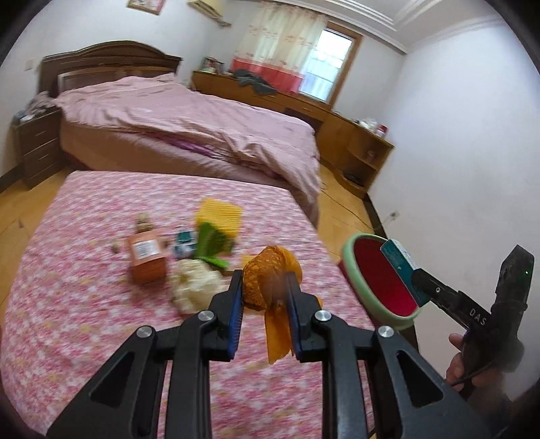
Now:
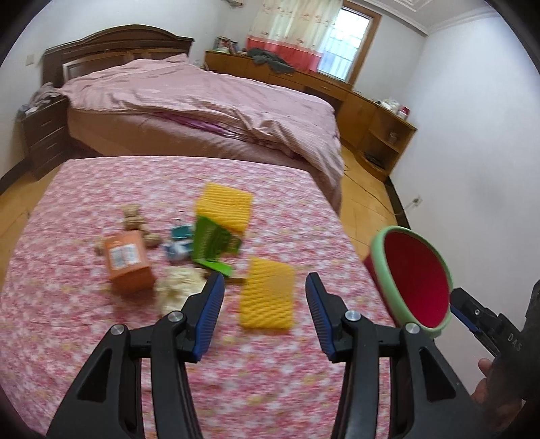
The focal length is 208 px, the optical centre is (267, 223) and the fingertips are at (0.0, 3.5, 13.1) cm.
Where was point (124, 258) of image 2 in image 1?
[145, 250]
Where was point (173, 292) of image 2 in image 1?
[184, 278]
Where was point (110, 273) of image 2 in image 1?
[132, 263]
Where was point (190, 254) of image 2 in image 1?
[194, 252]
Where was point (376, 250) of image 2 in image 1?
[346, 251]
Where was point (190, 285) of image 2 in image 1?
[200, 271]
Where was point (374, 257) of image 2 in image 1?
[344, 257]
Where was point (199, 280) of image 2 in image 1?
[206, 269]
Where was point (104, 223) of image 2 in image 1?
[117, 227]
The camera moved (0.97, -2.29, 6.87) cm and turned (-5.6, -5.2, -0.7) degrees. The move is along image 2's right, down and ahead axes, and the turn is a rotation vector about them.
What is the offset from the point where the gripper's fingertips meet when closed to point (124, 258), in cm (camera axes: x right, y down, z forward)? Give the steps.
Same point in image 1: (145, 250)
Lens distortion: too large to triangulate
Depth by eye: about 15.4 cm
Right of the camera: about -13.0 cm
Down from the camera: about 3.2 cm
From the fingertips = (right, down, depth) - fingertips = (-13.0, 3.2, 15.4) - (0.0, 3.5, 13.1) = (-13.0, -0.3, 2.3) cm
If I closed now, would that point be between the fingertips? no
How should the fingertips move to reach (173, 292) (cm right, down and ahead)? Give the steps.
Same point in image 1: (184, 278)
Lens distortion: too large to triangulate
Depth by eye: about 16.2 cm
Right of the camera: about -8.3 cm
Down from the camera: about 6.1 cm
From the fingertips = (right, down, depth) - fingertips = (-8.3, 6.1, 16.2) - (0.0, 3.5, 13.1) = (-8.3, 2.6, 3.1) cm
If I closed now, would that point be between the fingertips? no
